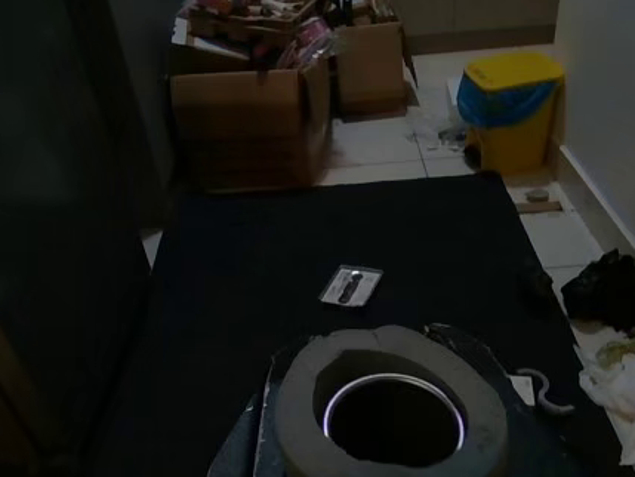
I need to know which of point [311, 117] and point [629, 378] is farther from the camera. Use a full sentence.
Of point [311, 117] and point [629, 378], the one farther from the camera is point [311, 117].

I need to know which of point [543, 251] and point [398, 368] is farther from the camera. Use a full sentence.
Of point [543, 251] and point [398, 368], the one farther from the camera is point [543, 251].

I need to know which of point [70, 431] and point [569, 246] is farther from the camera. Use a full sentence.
Of point [70, 431] and point [569, 246], the one farther from the camera is point [569, 246].

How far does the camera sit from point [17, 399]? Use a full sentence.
The distance from the camera to point [17, 399] is 91.2 centimetres.

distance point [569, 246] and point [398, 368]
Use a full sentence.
The estimated distance from point [398, 368] to point [569, 246] is 141.1 centimetres.

